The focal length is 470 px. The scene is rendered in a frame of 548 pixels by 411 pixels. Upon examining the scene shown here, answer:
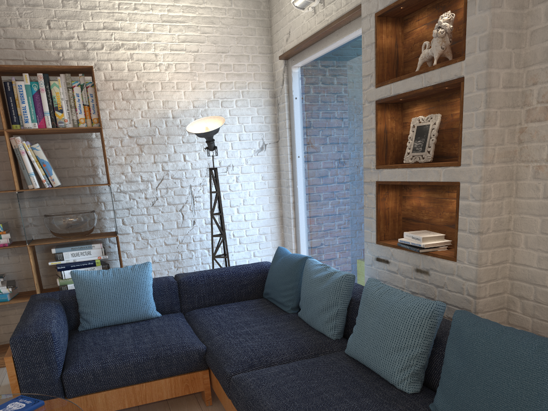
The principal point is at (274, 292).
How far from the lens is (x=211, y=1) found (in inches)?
157

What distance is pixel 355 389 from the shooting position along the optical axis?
2025 mm

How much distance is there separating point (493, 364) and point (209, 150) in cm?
305

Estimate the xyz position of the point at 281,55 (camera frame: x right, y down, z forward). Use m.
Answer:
(0.07, -2.03, 4.00)

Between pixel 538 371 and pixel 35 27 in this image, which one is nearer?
pixel 538 371

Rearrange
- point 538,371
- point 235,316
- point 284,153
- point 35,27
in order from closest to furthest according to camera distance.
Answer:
point 538,371
point 235,316
point 35,27
point 284,153

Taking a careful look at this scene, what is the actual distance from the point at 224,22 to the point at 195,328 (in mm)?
2767

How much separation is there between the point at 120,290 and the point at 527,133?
2.47 metres

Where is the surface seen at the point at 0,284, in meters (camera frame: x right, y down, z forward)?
(-2.14, -0.06, 3.65)

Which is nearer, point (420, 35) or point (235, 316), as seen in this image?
point (420, 35)

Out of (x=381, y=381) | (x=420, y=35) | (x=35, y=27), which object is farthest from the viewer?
(x=35, y=27)

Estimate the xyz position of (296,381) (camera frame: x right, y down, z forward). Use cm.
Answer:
(10, 41, 214)

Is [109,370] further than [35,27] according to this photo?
No

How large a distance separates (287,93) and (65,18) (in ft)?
6.10

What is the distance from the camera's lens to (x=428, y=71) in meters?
2.20

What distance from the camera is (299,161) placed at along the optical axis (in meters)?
4.26

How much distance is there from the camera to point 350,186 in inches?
139

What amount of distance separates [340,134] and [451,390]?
7.98ft

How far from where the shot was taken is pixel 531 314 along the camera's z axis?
2.07 m

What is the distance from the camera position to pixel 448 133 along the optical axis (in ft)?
7.79

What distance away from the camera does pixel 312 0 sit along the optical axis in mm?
3271

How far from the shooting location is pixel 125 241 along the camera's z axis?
13.7 ft

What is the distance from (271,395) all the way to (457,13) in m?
1.98
